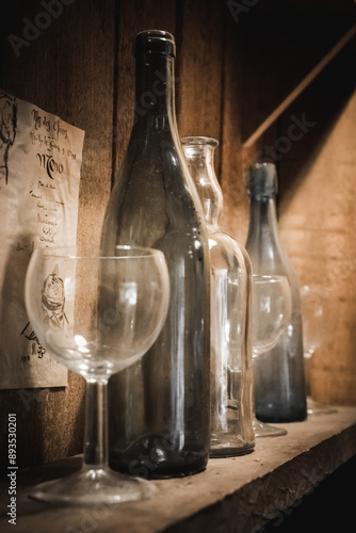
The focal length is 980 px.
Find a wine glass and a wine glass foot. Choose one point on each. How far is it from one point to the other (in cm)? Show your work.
Wine glass: at (96, 344), depth ≈ 56.5 cm
Wine glass foot: at (94, 488), depth ≈ 53.8 cm
Offset across the image ≈ 7.7 cm
Depth offset = 56.5 - 53.8 = 2.7 cm
Straight-line distance = sqrt(offset across the image^2 + depth offset^2) = sqrt(7.7^2 + 2.7^2) = 8.2 cm
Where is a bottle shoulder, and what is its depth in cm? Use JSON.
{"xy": [227, 251], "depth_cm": 70.4}
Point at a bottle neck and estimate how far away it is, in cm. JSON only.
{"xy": [205, 180], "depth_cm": 71.7}
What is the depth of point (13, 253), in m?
0.61
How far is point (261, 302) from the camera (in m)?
0.77
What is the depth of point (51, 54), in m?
0.66
